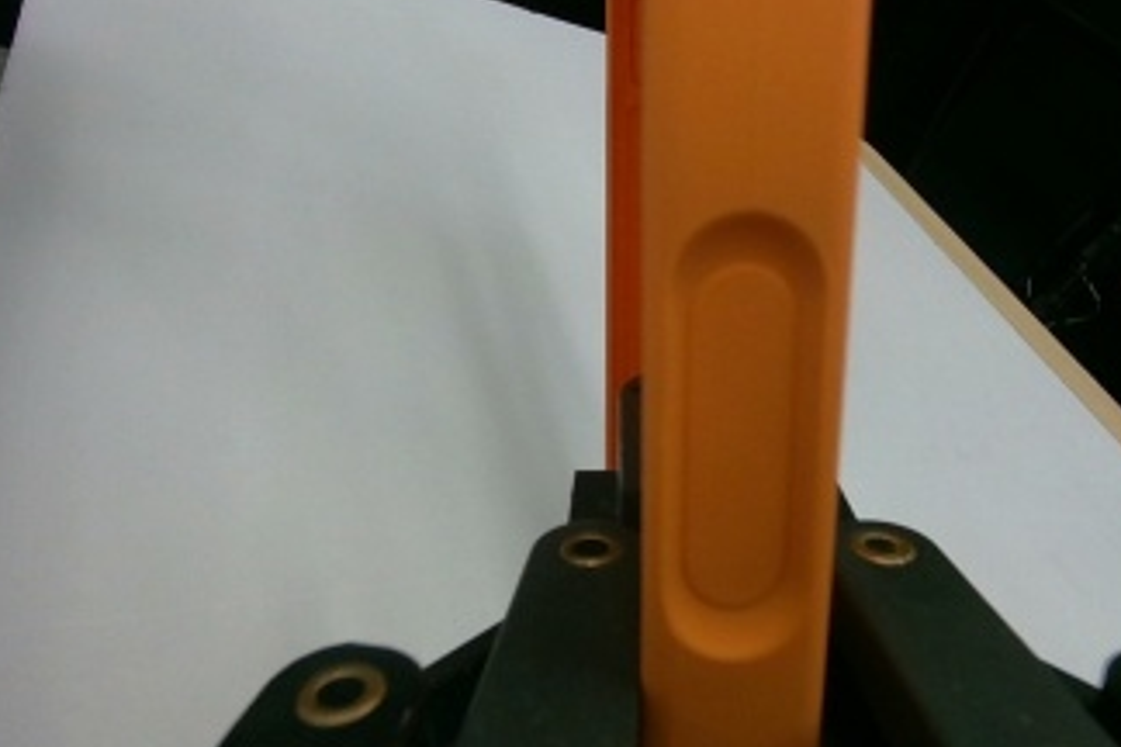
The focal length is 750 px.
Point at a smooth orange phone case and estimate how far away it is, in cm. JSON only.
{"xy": [752, 50], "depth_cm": 4.4}
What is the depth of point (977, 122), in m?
1.455
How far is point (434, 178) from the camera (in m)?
0.321
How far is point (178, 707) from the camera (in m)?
0.151
